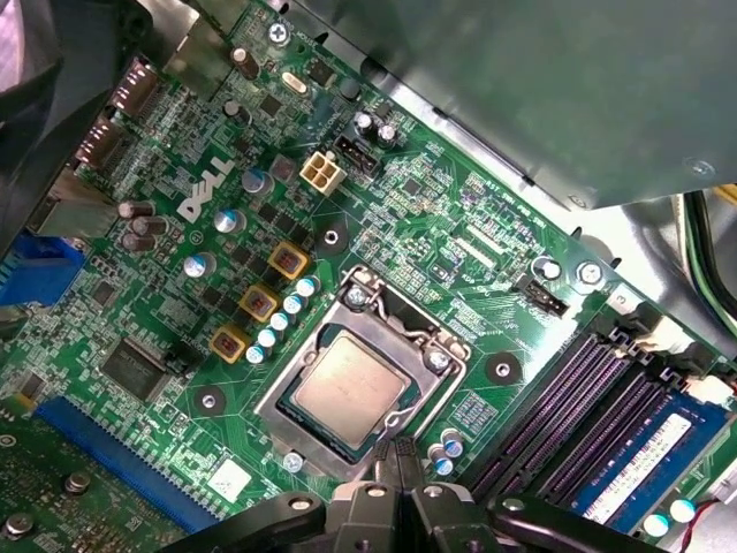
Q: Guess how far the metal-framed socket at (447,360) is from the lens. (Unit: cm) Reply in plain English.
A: The camera is separated from the metal-framed socket at (447,360) by 15.6 cm.
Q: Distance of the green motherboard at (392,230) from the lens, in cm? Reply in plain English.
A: The depth of the green motherboard at (392,230) is 15.7 cm.
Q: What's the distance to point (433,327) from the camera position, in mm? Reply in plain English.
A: From the viewpoint of this photo, point (433,327) is 156 mm away.
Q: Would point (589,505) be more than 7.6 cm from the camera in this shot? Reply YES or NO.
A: YES
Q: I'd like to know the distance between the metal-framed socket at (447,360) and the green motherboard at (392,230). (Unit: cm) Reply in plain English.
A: The distance separating the metal-framed socket at (447,360) and the green motherboard at (392,230) is roughly 4.8 cm.
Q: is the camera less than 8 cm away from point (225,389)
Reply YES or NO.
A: NO
